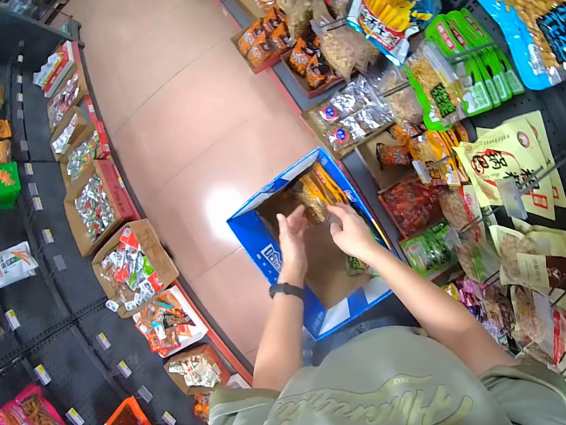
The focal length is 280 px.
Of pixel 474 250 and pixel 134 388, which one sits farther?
pixel 134 388

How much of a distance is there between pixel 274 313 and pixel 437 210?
806 mm

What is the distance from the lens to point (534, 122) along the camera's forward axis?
0.281 m

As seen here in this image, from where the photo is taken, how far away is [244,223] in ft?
1.821

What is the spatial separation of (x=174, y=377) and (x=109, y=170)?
1035 millimetres

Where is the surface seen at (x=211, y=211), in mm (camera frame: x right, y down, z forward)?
(-363, -7, 1364)

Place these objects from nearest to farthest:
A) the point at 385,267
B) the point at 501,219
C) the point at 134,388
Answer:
the point at 385,267
the point at 501,219
the point at 134,388

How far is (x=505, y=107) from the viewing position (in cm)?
41.1

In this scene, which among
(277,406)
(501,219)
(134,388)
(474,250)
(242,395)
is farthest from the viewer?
(134,388)

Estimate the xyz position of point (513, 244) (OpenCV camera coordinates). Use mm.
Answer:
(469, 55, 415)

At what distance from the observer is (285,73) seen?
0.997 metres

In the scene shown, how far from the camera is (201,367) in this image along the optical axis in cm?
116.8

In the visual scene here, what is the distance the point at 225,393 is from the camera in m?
0.295

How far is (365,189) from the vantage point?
1.007 m

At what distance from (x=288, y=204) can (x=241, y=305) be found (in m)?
0.791

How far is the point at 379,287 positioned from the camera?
1.724ft

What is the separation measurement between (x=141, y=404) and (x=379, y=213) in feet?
4.432

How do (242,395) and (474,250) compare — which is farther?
(474,250)

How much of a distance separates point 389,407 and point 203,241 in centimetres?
128.8

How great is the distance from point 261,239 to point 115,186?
90.1 cm

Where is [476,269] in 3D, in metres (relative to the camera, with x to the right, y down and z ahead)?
(0.608, 0.172, 0.698)

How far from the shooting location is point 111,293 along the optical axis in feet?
3.760

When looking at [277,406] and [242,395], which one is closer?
[277,406]
